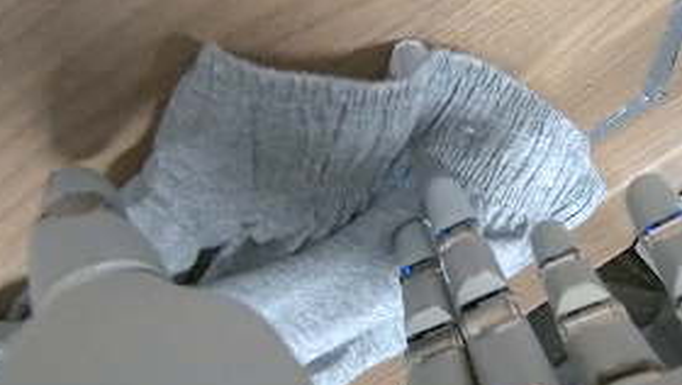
<question>How far off is the grey fabric at (351, 171) from whoever took this picture? (in m)</question>
<answer>0.18 m</answer>
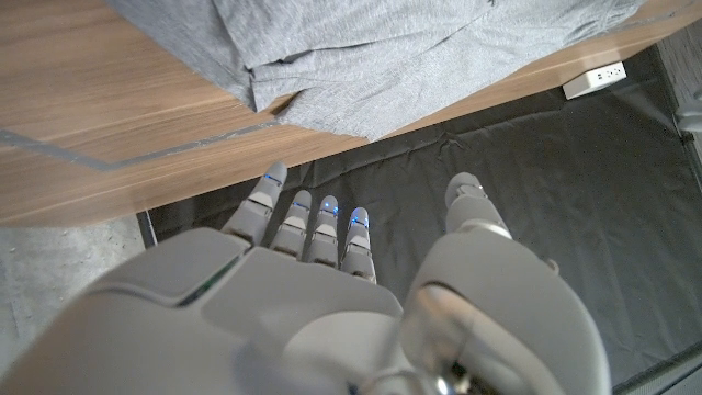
<question>How far off is the shorts at (373, 55) from whoever took this picture? (in m)</question>
<answer>0.24 m</answer>
